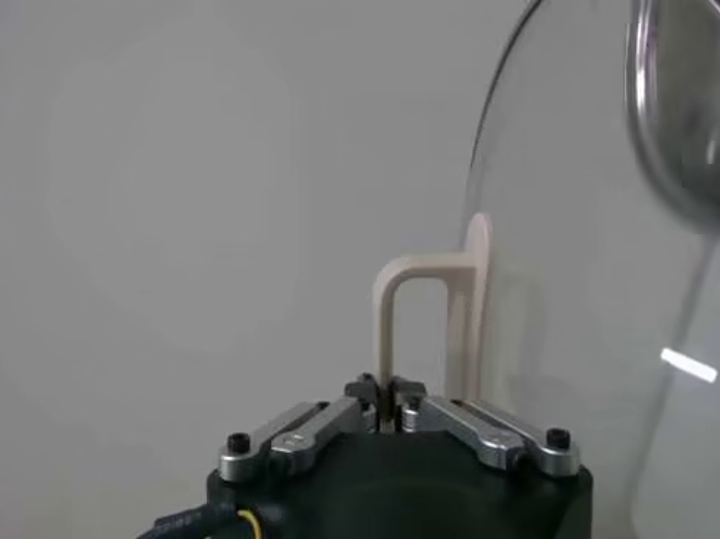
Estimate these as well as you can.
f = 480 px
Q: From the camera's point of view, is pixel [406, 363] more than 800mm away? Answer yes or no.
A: No
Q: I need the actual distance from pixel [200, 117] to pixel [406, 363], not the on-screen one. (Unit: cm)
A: Approx. 38.5cm
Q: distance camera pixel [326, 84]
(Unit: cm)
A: Approx. 52.2cm
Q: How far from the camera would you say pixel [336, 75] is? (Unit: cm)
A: Approx. 51.8cm
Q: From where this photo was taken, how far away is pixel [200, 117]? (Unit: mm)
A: Approx. 547mm
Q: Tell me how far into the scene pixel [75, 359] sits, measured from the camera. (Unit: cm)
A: Approx. 65.9cm
